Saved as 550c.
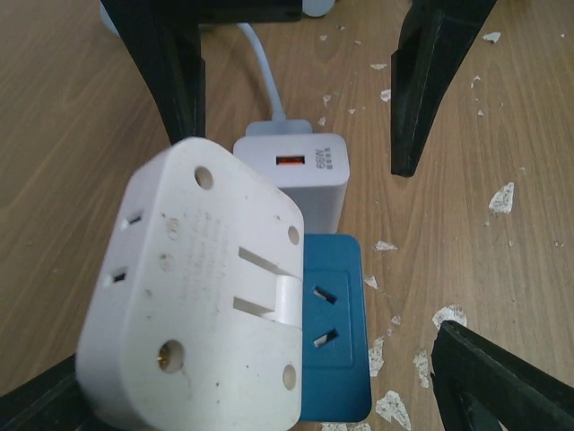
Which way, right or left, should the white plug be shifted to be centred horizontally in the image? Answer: Right
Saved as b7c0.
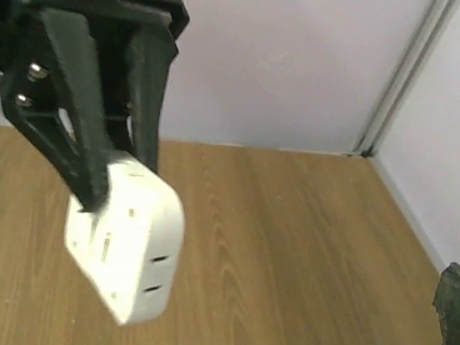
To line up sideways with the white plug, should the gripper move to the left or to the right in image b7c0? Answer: Left
